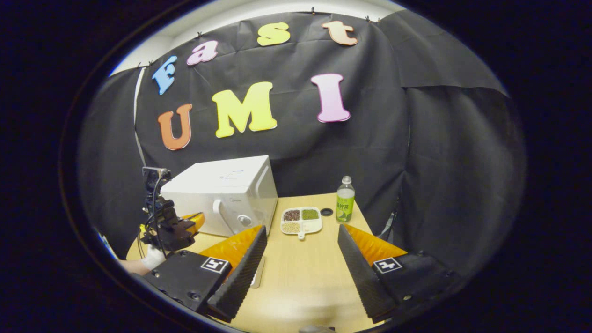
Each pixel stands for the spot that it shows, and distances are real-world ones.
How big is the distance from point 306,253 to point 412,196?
72.1 cm

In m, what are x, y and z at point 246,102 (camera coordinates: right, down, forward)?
(-0.275, -0.404, 0.732)

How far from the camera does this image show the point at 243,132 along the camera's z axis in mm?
787

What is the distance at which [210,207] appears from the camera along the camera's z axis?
15.96 inches

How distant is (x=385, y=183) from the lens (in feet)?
2.601

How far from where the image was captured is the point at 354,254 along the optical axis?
0.086 metres

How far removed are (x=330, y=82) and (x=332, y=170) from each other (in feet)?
1.772

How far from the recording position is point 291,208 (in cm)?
63.5

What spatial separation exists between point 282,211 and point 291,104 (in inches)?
23.58

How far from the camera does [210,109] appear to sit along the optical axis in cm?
72.7

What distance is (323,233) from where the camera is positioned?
18.68 inches

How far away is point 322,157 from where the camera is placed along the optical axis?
0.795m

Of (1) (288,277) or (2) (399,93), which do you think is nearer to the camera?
(1) (288,277)

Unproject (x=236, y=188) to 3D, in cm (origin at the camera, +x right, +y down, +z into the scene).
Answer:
(-16.5, 6.7, 38.8)

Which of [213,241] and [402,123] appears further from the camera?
[402,123]

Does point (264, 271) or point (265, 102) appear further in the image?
point (265, 102)

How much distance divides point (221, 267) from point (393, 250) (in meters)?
0.117
